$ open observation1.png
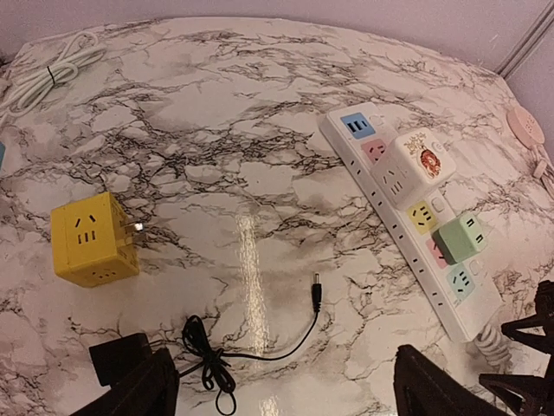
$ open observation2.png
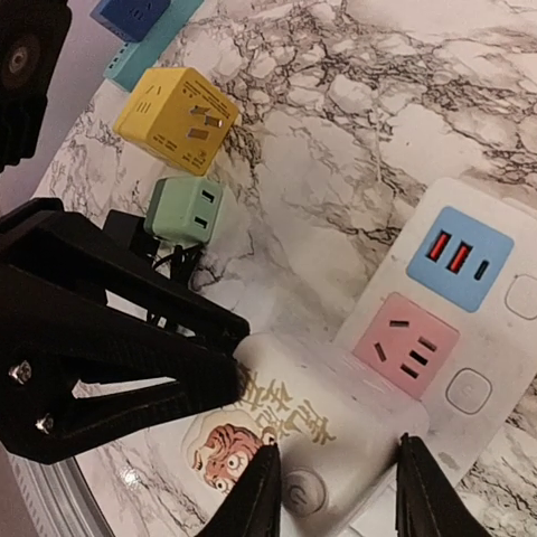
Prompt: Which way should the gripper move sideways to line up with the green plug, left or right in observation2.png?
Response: left

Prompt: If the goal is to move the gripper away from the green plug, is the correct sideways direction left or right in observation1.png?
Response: left

